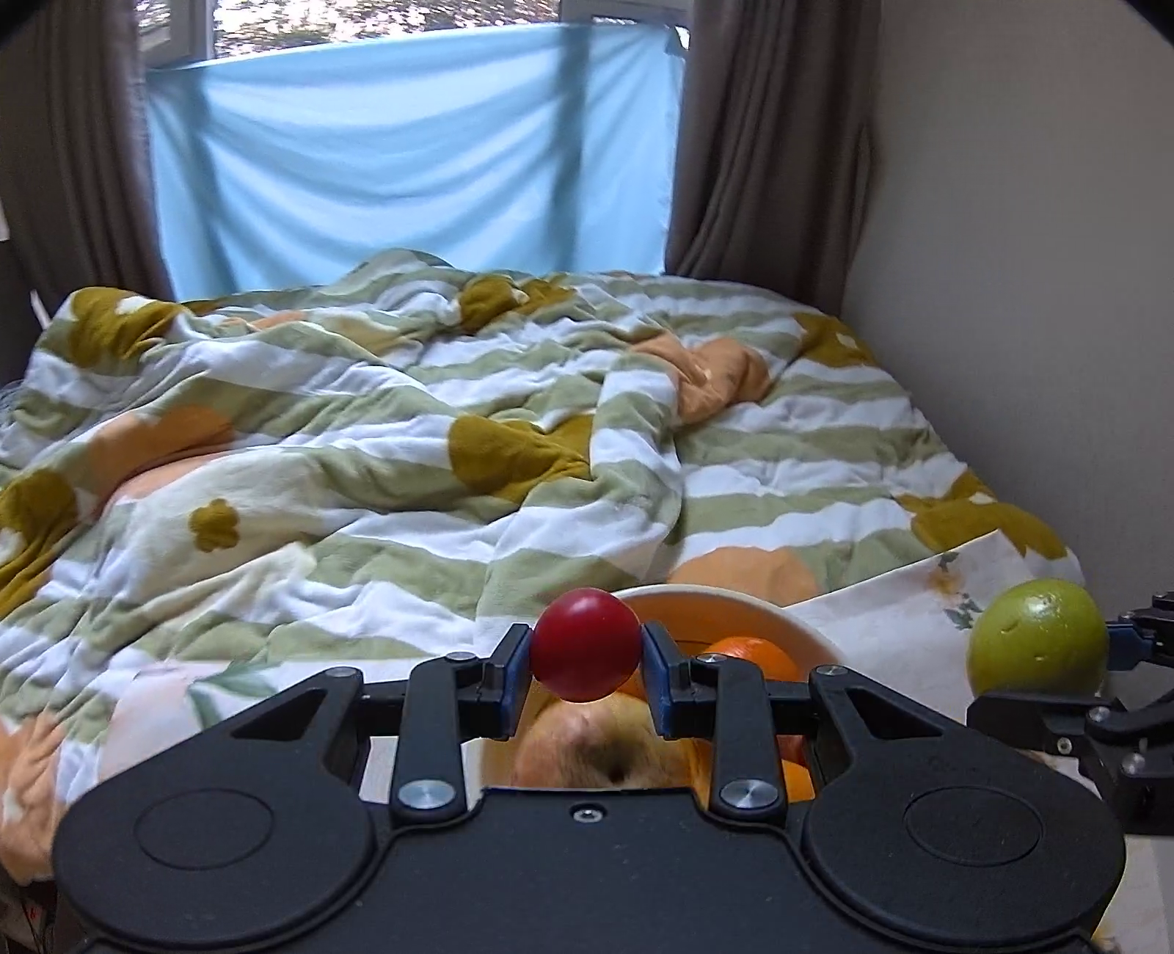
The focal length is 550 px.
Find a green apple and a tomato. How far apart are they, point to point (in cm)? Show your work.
Green apple: at (1041, 637), depth ≈ 12.3 cm
Tomato: at (585, 643), depth ≈ 12.7 cm
Difference across the image ≈ 14.1 cm
Depth difference = 12.7 - 12.3 = 0.4 cm
Straight-line distance = √(difference across the image² + depth difference²) = √(14.1² + 0.4²) = 14.1 cm
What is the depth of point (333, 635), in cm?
45.9
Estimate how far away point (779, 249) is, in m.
1.17
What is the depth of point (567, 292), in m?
0.95
